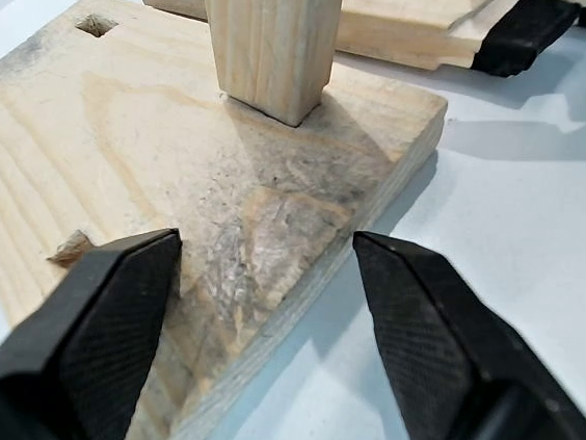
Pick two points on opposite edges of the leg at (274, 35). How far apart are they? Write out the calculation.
Physical size ≈ 4.2 cm
Edge pixels: (211, 35), (336, 35)
Apparent size = 336 − 211 = 125 px
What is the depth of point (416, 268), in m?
0.067
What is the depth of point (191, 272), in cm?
9.4
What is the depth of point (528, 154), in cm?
12.9
